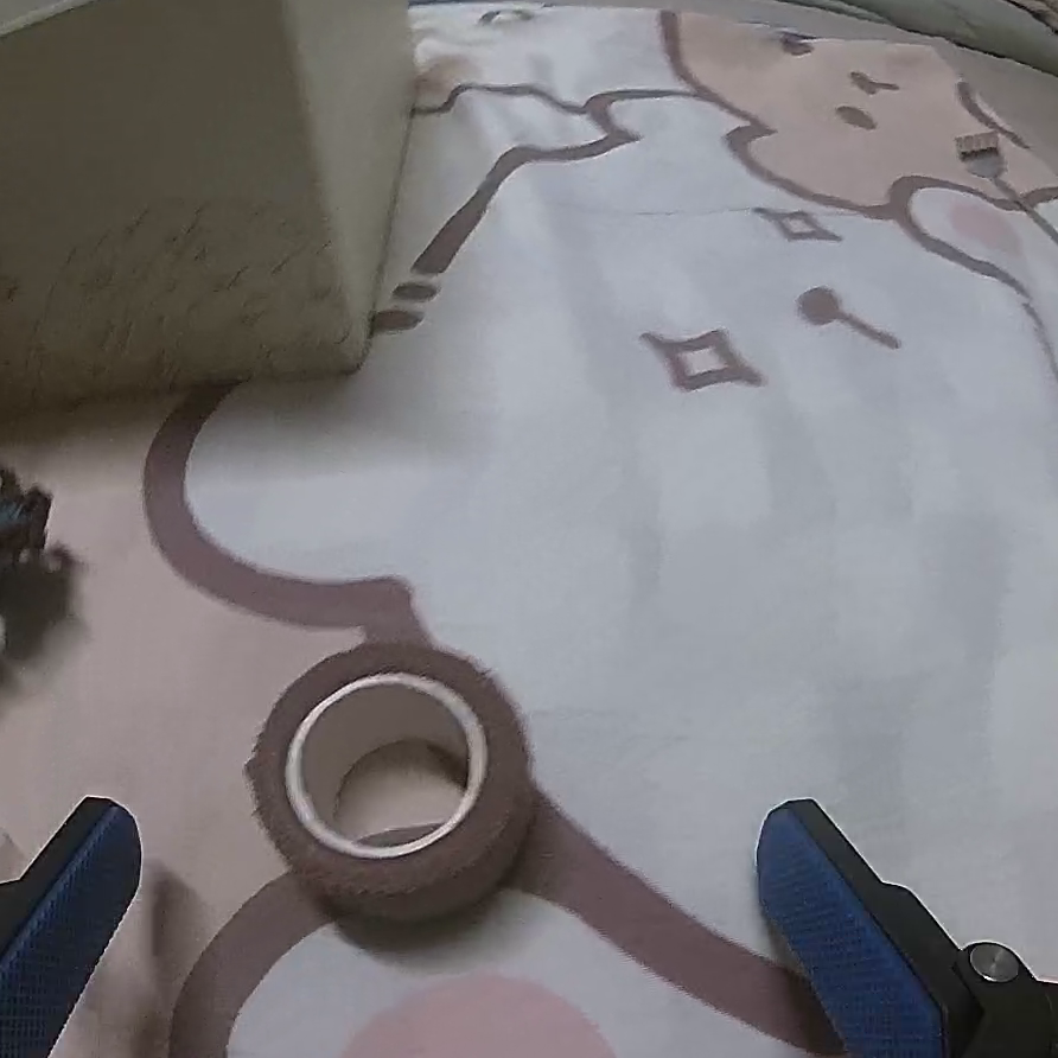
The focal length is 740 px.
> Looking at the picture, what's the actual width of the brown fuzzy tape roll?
Roughly 4.1 cm
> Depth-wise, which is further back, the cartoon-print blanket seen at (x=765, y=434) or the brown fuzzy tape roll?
The cartoon-print blanket
